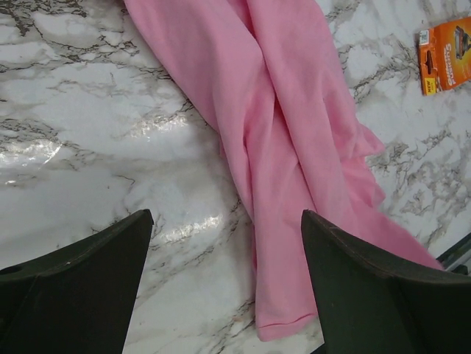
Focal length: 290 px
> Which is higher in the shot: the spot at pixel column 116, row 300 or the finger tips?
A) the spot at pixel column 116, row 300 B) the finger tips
B) the finger tips
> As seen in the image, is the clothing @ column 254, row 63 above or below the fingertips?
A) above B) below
A) above
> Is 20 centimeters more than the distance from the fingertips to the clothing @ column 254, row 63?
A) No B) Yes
B) Yes
